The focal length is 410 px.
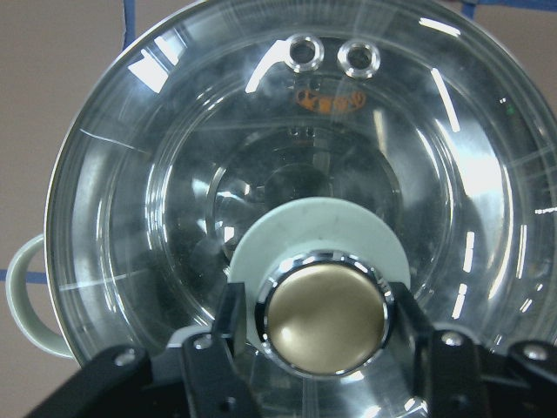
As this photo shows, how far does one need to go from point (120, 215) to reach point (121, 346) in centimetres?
9.0

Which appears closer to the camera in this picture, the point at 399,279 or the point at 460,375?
the point at 460,375

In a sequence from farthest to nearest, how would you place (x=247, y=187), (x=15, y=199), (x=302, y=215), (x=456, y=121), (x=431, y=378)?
(x=15, y=199) > (x=247, y=187) > (x=456, y=121) > (x=302, y=215) > (x=431, y=378)

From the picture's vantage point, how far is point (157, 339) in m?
0.201

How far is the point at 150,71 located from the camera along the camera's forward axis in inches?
6.38

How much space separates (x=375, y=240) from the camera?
0.144 meters

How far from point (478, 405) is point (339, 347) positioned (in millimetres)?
53

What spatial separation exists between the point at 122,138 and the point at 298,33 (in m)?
0.085

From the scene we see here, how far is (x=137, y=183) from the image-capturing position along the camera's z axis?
18.3cm

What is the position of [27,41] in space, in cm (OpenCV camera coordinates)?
(-18.7, -12.0, 29.3)

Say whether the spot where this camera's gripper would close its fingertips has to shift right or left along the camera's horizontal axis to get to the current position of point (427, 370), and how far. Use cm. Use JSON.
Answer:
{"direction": "right", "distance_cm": 2.3}

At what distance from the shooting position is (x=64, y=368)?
0.351 m

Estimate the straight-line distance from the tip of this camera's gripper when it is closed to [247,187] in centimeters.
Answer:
6.8

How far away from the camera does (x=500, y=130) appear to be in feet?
0.562

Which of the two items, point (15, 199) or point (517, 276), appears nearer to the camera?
point (517, 276)

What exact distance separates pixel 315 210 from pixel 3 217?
294mm

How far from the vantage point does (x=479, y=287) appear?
0.192m

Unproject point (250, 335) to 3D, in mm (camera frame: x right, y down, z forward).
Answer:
(-12, 45, 143)

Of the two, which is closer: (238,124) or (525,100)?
(525,100)

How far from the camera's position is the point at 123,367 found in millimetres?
101

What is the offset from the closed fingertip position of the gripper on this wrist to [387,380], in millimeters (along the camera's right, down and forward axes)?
(37, 44, 35)

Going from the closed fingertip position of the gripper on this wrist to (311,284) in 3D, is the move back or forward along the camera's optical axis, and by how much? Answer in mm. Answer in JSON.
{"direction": "back", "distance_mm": 34}

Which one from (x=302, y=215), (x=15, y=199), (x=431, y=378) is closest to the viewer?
(x=431, y=378)

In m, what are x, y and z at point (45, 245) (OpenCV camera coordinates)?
(-0.103, 0.016, 0.175)

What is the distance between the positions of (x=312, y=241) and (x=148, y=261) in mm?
95

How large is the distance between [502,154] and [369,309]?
10.1 cm

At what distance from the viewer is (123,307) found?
196mm
